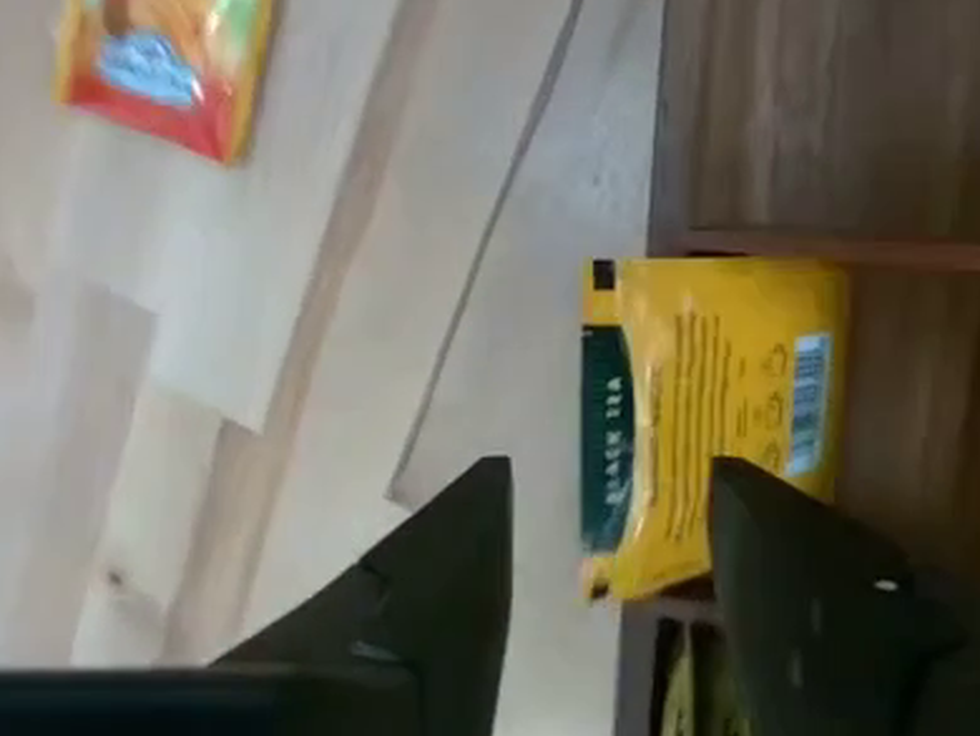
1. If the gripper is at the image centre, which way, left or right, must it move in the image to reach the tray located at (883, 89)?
right
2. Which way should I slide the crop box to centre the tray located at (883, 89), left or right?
right
